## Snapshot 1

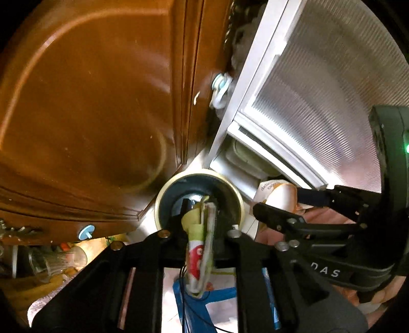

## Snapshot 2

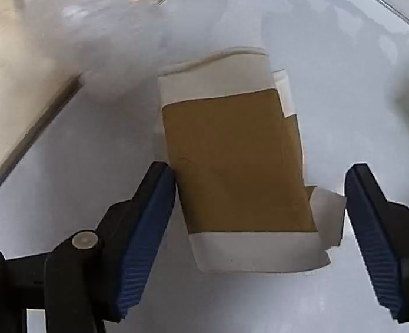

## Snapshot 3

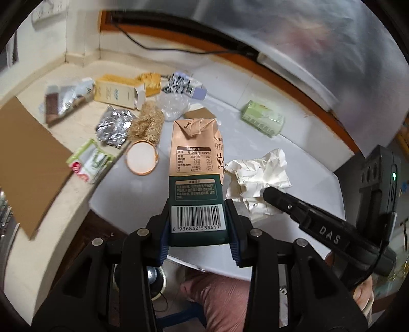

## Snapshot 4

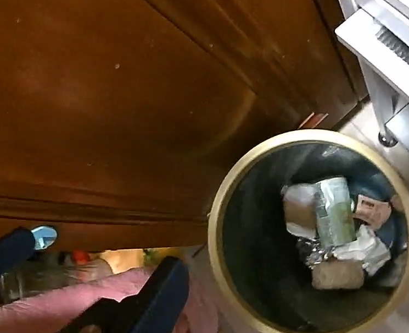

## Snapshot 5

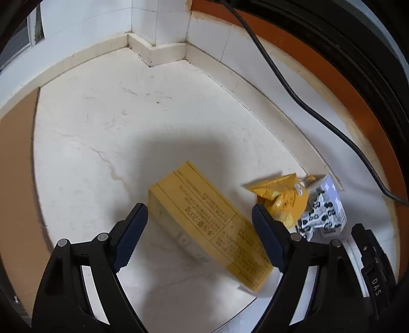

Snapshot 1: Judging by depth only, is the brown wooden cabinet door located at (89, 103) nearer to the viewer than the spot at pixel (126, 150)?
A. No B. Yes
B
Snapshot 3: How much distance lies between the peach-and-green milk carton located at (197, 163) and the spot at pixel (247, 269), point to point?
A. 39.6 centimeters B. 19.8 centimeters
B
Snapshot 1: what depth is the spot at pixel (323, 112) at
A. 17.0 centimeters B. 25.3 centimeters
A
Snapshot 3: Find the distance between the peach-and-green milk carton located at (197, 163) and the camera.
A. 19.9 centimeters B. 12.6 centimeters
B
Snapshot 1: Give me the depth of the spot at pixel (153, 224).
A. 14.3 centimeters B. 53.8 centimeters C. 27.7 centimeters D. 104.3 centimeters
B
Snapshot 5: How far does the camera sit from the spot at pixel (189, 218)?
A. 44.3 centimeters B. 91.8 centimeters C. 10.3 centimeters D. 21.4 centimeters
C
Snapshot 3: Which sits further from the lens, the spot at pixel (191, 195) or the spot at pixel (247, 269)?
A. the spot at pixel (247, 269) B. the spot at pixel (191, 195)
A
